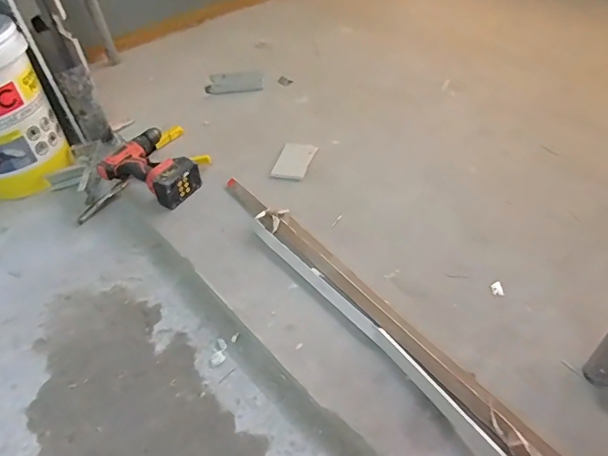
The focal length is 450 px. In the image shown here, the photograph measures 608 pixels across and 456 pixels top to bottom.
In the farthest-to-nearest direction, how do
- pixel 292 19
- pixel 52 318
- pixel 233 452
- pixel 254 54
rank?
1. pixel 292 19
2. pixel 254 54
3. pixel 52 318
4. pixel 233 452

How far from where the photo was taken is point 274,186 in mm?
1061

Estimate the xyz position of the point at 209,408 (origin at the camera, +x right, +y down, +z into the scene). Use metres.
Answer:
(-0.154, 0.295, 0.731)

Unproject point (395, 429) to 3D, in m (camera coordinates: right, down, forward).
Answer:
(0.133, 0.293, 0.648)

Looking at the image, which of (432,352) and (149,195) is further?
(149,195)

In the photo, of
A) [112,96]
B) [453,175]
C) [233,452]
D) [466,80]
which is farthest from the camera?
[112,96]

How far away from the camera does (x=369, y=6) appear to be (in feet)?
6.81

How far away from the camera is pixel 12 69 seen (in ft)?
3.50

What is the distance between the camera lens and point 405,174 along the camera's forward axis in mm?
1052

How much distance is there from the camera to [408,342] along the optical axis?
0.73 meters

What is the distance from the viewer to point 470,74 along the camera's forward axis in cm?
136.2

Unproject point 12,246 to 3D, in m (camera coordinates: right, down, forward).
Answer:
(-0.681, 0.042, 1.044)

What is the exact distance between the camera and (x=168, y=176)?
1.02 metres

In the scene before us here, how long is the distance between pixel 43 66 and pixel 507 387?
1.27 m

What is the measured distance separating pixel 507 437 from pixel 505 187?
0.56 meters

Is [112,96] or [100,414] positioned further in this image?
[112,96]

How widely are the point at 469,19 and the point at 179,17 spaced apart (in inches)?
44.14

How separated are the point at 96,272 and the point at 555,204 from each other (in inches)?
39.01

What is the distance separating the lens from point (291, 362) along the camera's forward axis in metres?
0.74

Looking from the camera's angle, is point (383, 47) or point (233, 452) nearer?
point (233, 452)

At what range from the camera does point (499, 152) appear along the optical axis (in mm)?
1056

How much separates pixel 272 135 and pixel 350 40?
0.83 metres

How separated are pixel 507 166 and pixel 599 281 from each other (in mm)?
342
